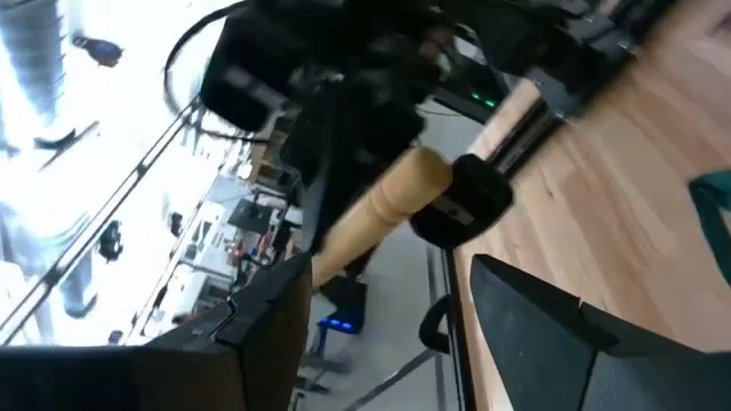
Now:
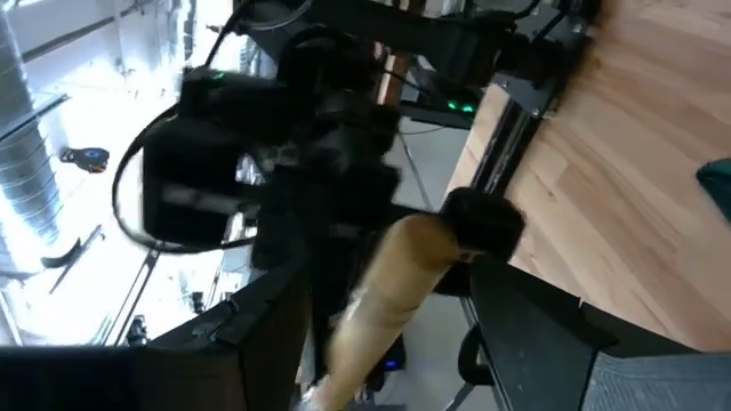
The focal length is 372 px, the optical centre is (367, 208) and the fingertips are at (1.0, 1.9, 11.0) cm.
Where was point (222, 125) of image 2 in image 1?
[289, 30]
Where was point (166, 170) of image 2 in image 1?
[235, 51]
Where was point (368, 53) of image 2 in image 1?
[427, 7]
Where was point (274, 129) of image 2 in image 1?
[330, 49]
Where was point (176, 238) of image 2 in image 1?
[226, 113]
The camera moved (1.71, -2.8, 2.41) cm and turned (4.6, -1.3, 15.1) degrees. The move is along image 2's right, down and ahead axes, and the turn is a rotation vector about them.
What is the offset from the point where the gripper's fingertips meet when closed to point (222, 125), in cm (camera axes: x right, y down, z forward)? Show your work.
Match in image 1: (289, 30)
Lens distortion: small
Without the rotation = (289, 30) rotated by (-4.6, 1.3, -15.1) degrees = (262, 90)
Disparity in x = 262 - 222 = 40 px
Pixels from centre = 262 - 367 = -105 px
Depth = (focal length · move right - pixels from centre · move ahead) / disparity = (372 · 1.71 - (-105) · 2.41) / 40 = (636.12 - (-253.05)) / 40 = 889.17 / 40 = 22.2 cm
Right of the camera ≈ -8.8 cm
Down from the camera ≈ -5.0 cm
Offset = (right, down, depth) - fingertips = (-8.8, -5.0, 22.2) - (1.0, 1.9, 11.0) = (-9.8, -6.9, 11.2) cm
Is that point where the fingertips would close? no
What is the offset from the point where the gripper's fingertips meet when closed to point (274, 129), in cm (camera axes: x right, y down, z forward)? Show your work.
Match in image 1: (330, 49)
Lens distortion: small
Without the rotation = (330, 49) rotated by (-4.6, 1.3, -15.1) degrees = (304, 97)
Disparity in y = 97 - 129 = -32 px
Pixels from centre = 97 - 208 = -111 px
Depth = (focal length · move down - pixels from centre · move ahead) / disparity = (372 · (-2.8) - (-111) · 2.41) / (-32) = (-1041.6 - (-267.51)) / (-32) = -774.09 / (-32) = 24.2 cm
Right of the camera = (x - centre x) · depth / focal length = (274 - 367) · 24.2 / 372 = -6.0 cm
Down from the camera = (y - centre y) · depth / focal length = (129 - 208) · 24.2 / 372 = -5.1 cm
Offset = (right, down, depth) - fingertips = (-6.0, -5.1, 24.2) - (1.0, 1.9, 11.0) = (-7.0, -7.0, 13.2) cm
Is that point where the fingertips would close? no
